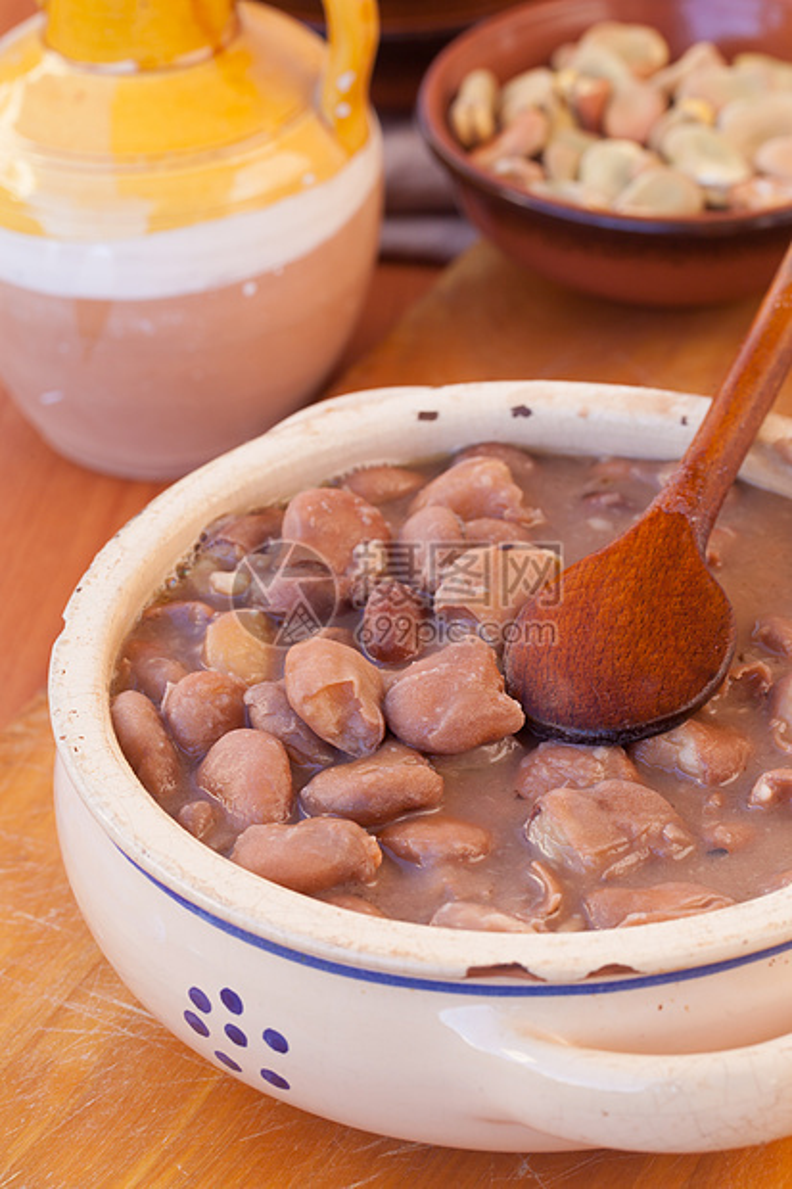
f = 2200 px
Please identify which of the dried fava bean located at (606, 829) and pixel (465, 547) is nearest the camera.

the dried fava bean located at (606, 829)

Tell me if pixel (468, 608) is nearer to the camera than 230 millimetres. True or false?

false

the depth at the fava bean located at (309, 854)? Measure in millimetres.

about 346 millimetres

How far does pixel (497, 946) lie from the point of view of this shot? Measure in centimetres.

about 32.2 centimetres

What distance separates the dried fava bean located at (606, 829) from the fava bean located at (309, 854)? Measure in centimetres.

about 4.9 centimetres

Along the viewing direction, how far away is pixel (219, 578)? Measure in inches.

about 16.1 inches

